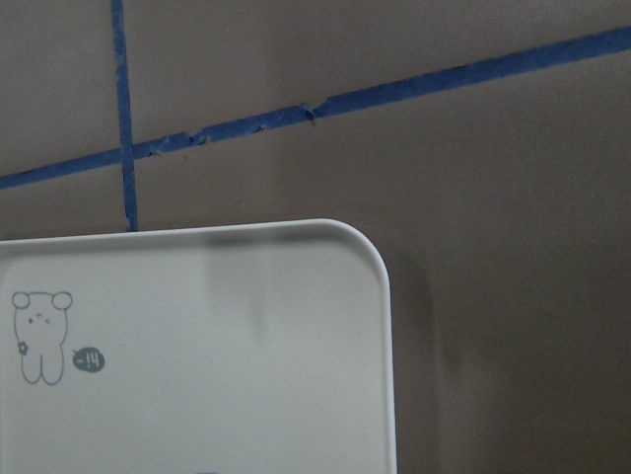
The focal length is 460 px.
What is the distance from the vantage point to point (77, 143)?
0.318 metres

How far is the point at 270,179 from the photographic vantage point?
0.843ft

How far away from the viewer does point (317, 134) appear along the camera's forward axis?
9.72 inches

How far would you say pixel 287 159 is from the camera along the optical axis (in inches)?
9.98

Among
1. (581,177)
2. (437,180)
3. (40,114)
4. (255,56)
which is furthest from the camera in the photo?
(40,114)

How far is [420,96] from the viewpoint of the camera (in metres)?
0.227

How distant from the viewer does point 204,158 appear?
0.275 m

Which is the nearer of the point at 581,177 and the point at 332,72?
the point at 581,177

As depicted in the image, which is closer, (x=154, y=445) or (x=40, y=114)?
(x=154, y=445)

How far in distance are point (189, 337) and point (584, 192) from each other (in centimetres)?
21.8

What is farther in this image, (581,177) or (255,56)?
(255,56)

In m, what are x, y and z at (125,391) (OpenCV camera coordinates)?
(-0.120, 0.098, 0.287)

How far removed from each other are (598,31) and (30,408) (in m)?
0.407

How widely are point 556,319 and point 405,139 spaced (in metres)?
0.108

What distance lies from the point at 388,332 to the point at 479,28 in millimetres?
152

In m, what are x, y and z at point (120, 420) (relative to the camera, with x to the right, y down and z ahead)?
(-0.124, 0.117, 0.288)

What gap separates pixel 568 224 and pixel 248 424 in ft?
0.623

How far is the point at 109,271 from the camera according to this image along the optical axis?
294mm

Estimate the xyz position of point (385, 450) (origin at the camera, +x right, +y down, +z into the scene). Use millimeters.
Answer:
(34, 104, 221)

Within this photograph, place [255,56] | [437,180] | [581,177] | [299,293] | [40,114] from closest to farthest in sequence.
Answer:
[581,177] → [437,180] → [299,293] → [255,56] → [40,114]

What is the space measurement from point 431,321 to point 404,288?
20mm

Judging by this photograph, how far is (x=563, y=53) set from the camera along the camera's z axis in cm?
20.2

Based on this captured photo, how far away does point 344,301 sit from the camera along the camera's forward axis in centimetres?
23.3
